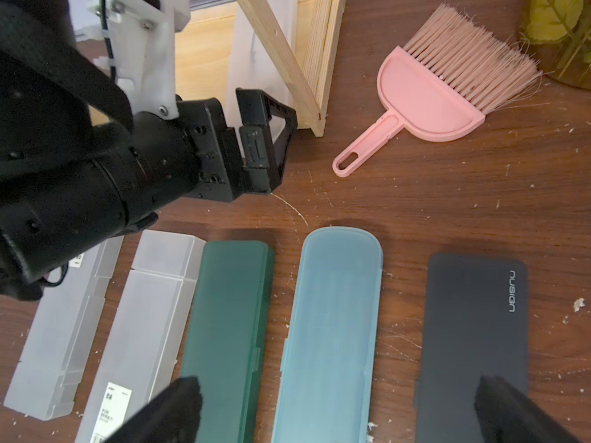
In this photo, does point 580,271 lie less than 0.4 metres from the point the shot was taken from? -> Yes
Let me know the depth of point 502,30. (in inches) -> 11.4 inches
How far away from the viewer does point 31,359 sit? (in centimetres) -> 37.2 centimetres
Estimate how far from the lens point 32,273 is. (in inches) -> 6.2 inches
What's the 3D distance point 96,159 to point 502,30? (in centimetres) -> 37.0 centimetres
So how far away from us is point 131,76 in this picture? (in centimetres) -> 20.6 centimetres
